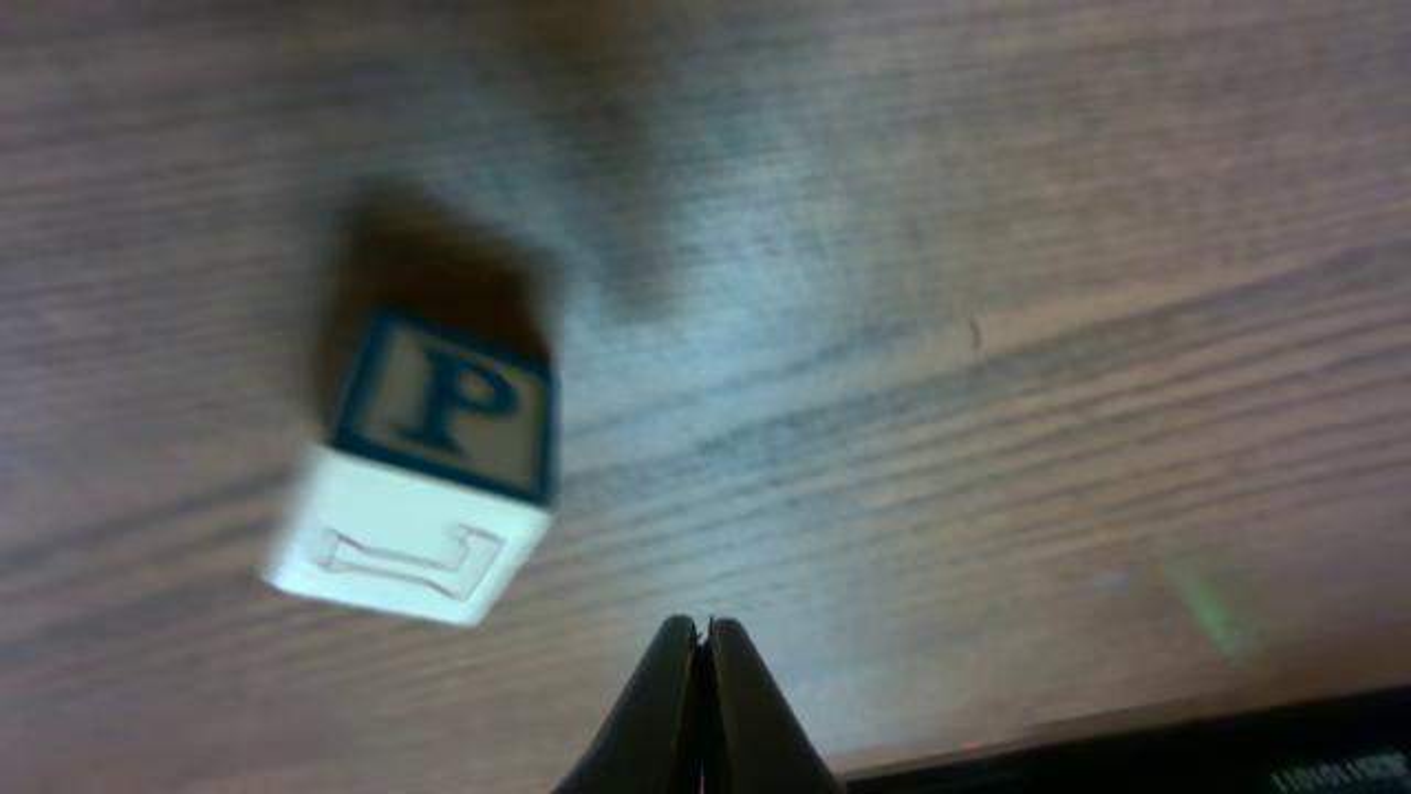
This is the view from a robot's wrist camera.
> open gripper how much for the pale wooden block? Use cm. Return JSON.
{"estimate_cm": 2.9}
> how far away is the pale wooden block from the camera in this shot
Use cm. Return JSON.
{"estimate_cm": 9.0}
